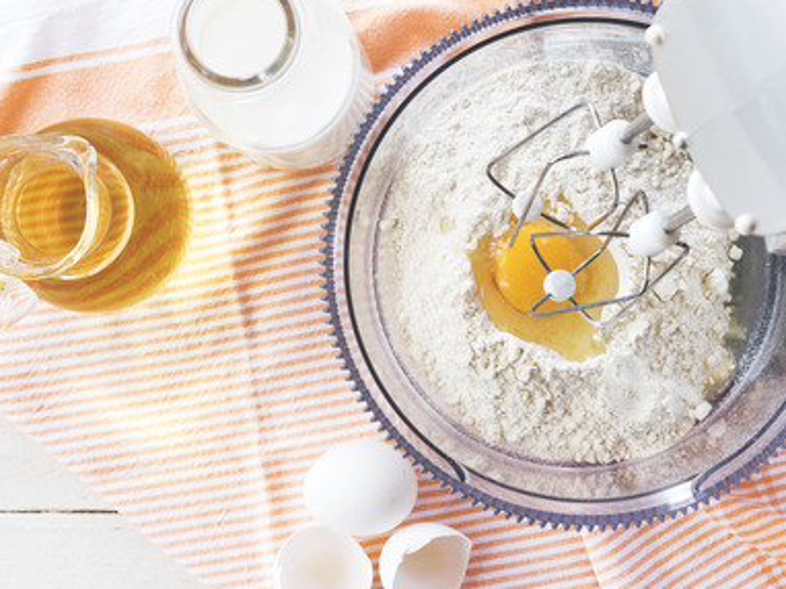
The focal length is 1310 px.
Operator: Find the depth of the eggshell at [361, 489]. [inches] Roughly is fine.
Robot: The depth is 25 inches.
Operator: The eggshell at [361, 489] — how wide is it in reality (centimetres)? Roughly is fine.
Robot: Best guess: 5 centimetres.
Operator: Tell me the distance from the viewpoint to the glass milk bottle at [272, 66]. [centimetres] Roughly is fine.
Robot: 61 centimetres from the camera.
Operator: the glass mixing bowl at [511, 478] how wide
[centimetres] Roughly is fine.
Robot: That'd be about 25 centimetres.
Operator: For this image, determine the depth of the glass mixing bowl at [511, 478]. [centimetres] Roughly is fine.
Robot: Roughly 64 centimetres.
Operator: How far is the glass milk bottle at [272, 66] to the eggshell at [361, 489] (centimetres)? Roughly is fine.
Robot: About 21 centimetres apart.
